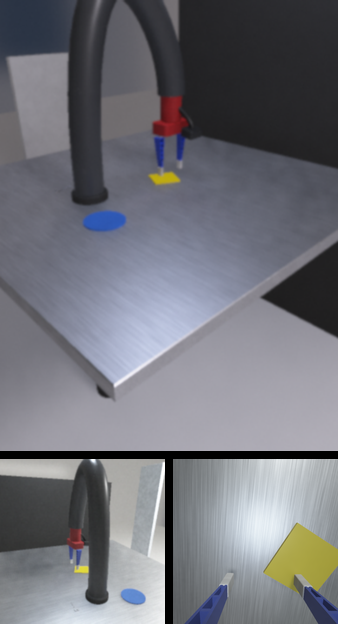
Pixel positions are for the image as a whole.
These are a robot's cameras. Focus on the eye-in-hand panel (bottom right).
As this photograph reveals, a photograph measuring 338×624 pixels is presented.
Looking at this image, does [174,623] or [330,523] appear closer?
[330,523]

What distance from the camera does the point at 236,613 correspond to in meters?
0.132

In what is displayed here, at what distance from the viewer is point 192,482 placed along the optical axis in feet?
0.336

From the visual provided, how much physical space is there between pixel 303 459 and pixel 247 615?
197mm

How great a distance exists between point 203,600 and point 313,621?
15.2 centimetres

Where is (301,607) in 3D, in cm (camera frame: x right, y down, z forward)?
(6.1, 8.8, 13.0)

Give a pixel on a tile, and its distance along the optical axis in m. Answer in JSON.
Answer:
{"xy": [303, 559], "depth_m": 0.113}

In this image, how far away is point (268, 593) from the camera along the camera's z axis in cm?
12.6

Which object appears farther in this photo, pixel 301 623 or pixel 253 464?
pixel 301 623

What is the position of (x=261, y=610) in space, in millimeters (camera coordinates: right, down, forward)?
(8, 93, 131)

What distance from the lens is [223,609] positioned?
131mm

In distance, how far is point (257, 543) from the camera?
11.4cm

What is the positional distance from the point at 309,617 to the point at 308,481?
17.1 centimetres

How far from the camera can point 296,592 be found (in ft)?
0.412

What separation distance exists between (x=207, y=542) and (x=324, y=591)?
0.524ft

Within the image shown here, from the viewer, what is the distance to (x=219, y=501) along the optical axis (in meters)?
0.106

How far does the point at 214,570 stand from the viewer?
4.76 inches
